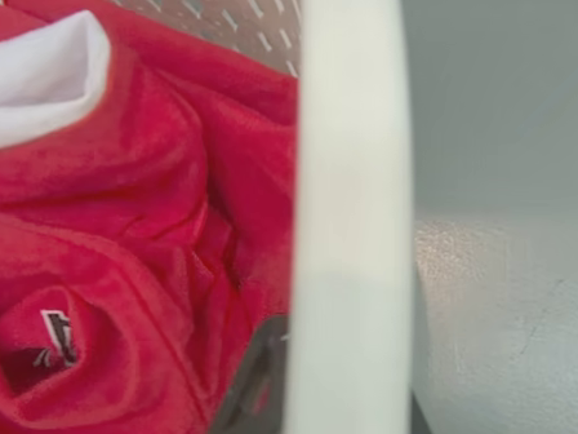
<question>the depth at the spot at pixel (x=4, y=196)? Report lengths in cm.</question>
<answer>14.6</answer>
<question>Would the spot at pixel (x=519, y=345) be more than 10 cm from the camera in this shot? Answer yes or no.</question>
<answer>Yes.</answer>
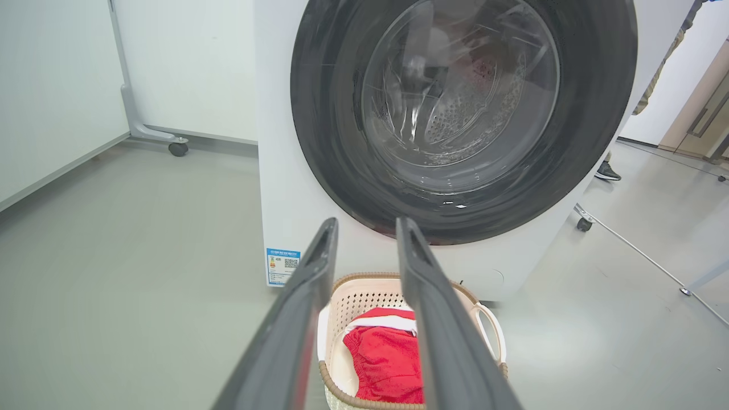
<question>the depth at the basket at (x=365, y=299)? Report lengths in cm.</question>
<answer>58.1</answer>
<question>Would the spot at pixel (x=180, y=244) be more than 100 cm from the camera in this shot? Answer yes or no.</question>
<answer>No.</answer>
